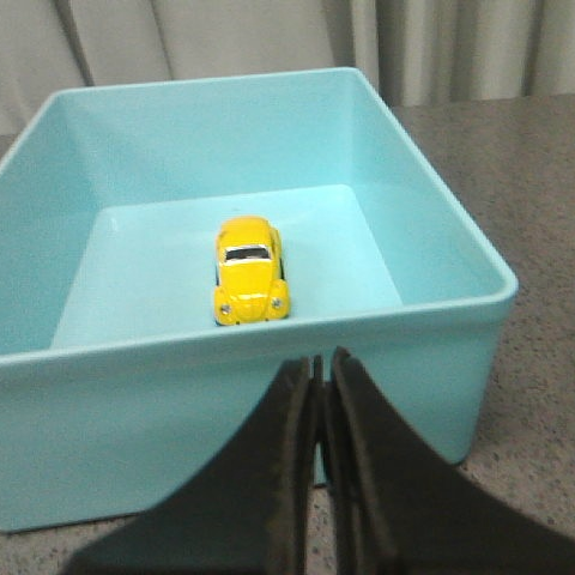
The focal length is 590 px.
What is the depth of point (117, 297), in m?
0.401
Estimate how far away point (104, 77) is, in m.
0.632
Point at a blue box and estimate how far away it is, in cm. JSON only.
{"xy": [90, 380], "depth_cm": 20.9}
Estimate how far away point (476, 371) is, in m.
0.237
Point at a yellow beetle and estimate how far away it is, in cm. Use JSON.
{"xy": [252, 288], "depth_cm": 35.8}
